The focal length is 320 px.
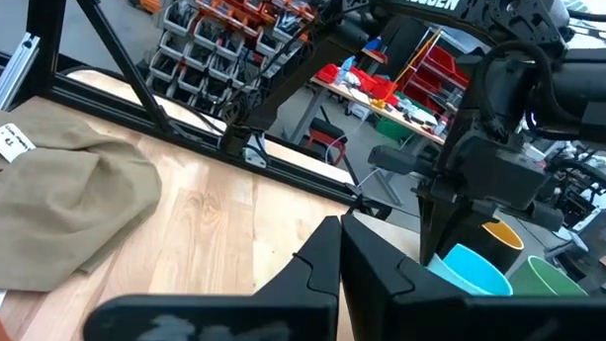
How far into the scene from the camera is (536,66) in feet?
0.88

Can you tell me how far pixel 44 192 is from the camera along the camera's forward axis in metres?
0.39

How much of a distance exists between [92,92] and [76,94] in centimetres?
2.7

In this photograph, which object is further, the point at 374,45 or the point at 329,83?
the point at 374,45

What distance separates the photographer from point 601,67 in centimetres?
23.9

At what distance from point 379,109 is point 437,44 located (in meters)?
2.90

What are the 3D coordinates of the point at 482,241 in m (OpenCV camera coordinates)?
(0.227, 0.090, 0.397)

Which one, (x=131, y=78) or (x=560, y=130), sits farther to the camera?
(x=131, y=78)

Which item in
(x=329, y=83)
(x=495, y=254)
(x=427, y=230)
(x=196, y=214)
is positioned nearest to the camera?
(x=427, y=230)

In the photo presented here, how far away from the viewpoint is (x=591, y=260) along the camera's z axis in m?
2.79

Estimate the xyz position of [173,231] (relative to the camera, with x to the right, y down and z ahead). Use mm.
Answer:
(-196, 93, 484)

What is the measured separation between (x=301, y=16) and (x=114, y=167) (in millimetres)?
1842

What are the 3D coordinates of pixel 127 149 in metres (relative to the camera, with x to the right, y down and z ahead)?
(-0.291, -0.034, 0.529)

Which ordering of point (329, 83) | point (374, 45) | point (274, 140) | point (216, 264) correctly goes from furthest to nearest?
1. point (374, 45)
2. point (329, 83)
3. point (274, 140)
4. point (216, 264)

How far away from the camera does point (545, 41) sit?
266mm

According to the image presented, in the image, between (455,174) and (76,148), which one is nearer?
(455,174)

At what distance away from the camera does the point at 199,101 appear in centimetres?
219.1

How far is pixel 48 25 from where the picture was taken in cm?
51.1

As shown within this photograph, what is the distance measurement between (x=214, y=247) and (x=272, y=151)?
373mm

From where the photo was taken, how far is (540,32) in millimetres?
267

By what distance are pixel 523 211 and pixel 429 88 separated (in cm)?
496.5

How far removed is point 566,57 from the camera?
0.26 m

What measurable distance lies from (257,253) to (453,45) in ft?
16.94
